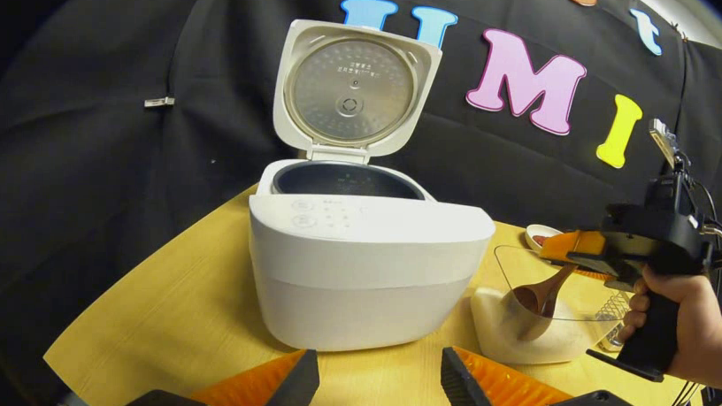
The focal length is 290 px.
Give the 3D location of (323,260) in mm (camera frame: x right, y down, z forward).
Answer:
(-27, 47, 199)

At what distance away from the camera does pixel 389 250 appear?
20.5 centimetres

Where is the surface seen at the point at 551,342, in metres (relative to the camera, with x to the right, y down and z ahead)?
(0.231, 0.188, 0.245)

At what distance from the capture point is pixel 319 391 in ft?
0.735

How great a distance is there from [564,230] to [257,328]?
94.5 cm

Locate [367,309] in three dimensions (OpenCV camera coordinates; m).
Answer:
(0.005, 0.105, 0.232)

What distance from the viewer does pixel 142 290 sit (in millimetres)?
288

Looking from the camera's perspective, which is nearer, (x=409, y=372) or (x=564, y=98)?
(x=409, y=372)

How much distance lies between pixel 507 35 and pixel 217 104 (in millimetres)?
871

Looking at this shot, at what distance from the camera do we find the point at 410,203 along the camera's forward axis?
0.246 meters

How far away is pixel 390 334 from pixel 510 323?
0.470ft

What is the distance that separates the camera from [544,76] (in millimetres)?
622

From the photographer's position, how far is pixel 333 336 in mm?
245

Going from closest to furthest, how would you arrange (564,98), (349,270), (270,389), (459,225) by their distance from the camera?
(270,389) < (349,270) < (459,225) < (564,98)

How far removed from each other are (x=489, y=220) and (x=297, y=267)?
186 mm

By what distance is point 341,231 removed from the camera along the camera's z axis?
0.663ft

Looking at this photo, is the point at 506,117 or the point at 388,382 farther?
the point at 506,117

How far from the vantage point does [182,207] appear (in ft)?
2.614

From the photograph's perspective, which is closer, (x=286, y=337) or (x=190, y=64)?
(x=286, y=337)

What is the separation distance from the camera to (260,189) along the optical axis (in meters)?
0.334

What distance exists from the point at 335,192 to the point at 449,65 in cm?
54.3

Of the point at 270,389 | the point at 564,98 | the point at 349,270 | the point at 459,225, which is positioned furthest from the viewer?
the point at 564,98

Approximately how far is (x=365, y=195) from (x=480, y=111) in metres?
0.491
